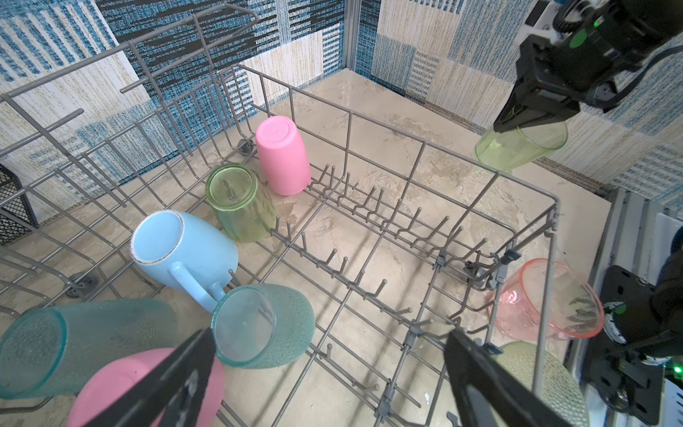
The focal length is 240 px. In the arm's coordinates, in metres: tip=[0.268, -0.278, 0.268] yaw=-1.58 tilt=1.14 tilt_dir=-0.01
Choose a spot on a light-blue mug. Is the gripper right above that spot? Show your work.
Light-blue mug: pixel (181, 249)
Where the gripper would land: (324, 390)
Error right in the image ≈ -0.145 m
Error up in the image ≈ 0.102 m
Image right, in the arm's axes = (cos(yaw), sin(yaw)) = (cos(-1.58), sin(-1.58)) = (-0.009, -1.000)
Image up, in the arm's axes = (-sin(yaw), cos(yaw)) = (1.000, -0.009)
Move = error right × image right + error up × image up = -0.145 × (-0.009, -1.000) + 0.102 × (1.000, -0.009) = (0.103, 0.144) m
Goal = tip + move = (0.268, -0.278) + (0.103, 0.144) = (0.371, -0.134) m
Length of the move = √(0.103² + 0.144²) = 0.177 m
Lined up (within 0.02 m)? 0.177 ≥ 0.02, so no
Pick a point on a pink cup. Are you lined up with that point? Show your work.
Pink cup: pixel (283, 157)
Where the gripper would land: (324, 390)
Error right in the image ≈ -0.058 m
Error up in the image ≈ 0.242 m
Image right, in the arm's axes = (cos(yaw), sin(yaw)) = (cos(-1.58), sin(-1.58)) = (-0.009, -1.000)
Image up, in the arm's axes = (-sin(yaw), cos(yaw)) = (1.000, -0.009)
Move = error right × image right + error up × image up = -0.058 × (-0.009, -1.000) + 0.242 × (1.000, -0.009) = (0.243, 0.056) m
Goal = tip + move = (0.268, -0.278) + (0.243, 0.056) = (0.511, -0.222) m
Length of the move = √(0.243² + 0.056²) = 0.249 m
Lined up (within 0.02 m)? 0.249 ≥ 0.02, so no
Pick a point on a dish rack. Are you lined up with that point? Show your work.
Dish rack: pixel (368, 199)
Where the gripper would land: (324, 390)
Error right in the image ≈ 0.079 m
Error up in the image ≈ 0.257 m
Image right, in the arm's axes = (cos(yaw), sin(yaw)) = (cos(-1.58), sin(-1.58)) = (-0.009, -1.000)
Image up, in the arm's axes = (-sin(yaw), cos(yaw)) = (1.000, -0.009)
Move = error right × image right + error up × image up = 0.079 × (-0.009, -1.000) + 0.257 × (1.000, -0.009) = (0.256, -0.081) m
Goal = tip + move = (0.268, -0.278) + (0.256, -0.081) = (0.524, -0.359) m
Length of the move = √(0.256² + (-0.081)²) = 0.269 m
Lined up (within 0.02 m)? 0.269 ≥ 0.02, so no
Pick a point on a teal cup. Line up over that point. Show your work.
Teal cup: pixel (264, 317)
Where the gripper would land: (324, 390)
Error right in the image ≈ -0.048 m
Error up in the image ≈ 0.036 m
Image right, in the arm's axes = (cos(yaw), sin(yaw)) = (cos(-1.58), sin(-1.58)) = (-0.009, -1.000)
Image up, in the arm's axes = (-sin(yaw), cos(yaw)) = (1.000, -0.009)
Move = error right × image right + error up × image up = -0.048 × (-0.009, -1.000) + 0.036 × (1.000, -0.009) = (0.036, 0.048) m
Goal = tip + move = (0.268, -0.278) + (0.036, 0.048) = (0.304, -0.230) m
Length of the move = √(0.036² + 0.048²) = 0.060 m
Lined up before the move (within 0.02 m)? 0.060 ≥ 0.02, so no
